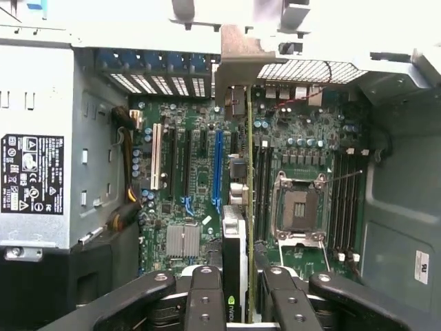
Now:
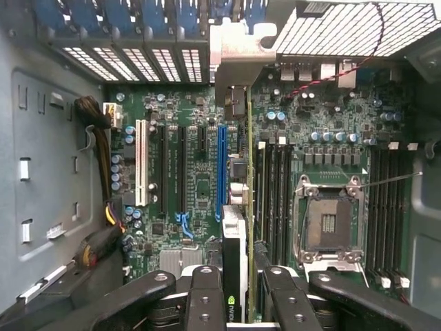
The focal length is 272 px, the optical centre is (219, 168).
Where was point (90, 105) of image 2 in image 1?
[123, 112]
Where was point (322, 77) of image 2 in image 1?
[296, 97]
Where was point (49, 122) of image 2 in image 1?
[97, 124]
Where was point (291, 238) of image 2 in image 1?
[269, 220]
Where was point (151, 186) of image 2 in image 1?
[162, 175]
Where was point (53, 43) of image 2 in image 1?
[105, 71]
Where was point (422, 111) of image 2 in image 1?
[374, 125]
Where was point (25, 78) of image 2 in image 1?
[88, 96]
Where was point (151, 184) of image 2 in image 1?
[163, 173]
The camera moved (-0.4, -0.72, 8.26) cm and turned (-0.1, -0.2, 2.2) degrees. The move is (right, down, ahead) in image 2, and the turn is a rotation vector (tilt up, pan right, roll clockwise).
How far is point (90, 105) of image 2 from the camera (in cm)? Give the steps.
Same point in image 1: (123, 112)
Lens distortion: small
With the camera's turn undone = (123, 112) rotated by (0.1, 0.2, -2.2) degrees = (122, 115)
Parallax in x = 122 - 90 = 32 px
Pixels from centre = 122 - 219 = -97 px
Depth = (focal length * move right - pixels from centre * move ahead) / parallax = (272 * (-0.4) - (-97) * 8.26) / 32 = (-108.8 - (-801.22)) / 32 = 692.42 / 32 = 21.6 cm
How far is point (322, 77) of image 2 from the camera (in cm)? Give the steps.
Same point in image 1: (296, 97)
Lens distortion: small
With the camera's turn undone = (296, 97) rotated by (0.1, 0.2, -2.2) degrees = (294, 93)
Parallax in x = 294 - 322 = -28 px
Pixels from centre = 294 - 219 = 75 px
Depth = (focal length * move right - pixels from centre * move ahead) / parallax = (272 * (-0.4) - 75 * 8.26) / (-28) = (-108.8 - 619.5) / (-28) = -728.3 / (-28) = 26.0 cm
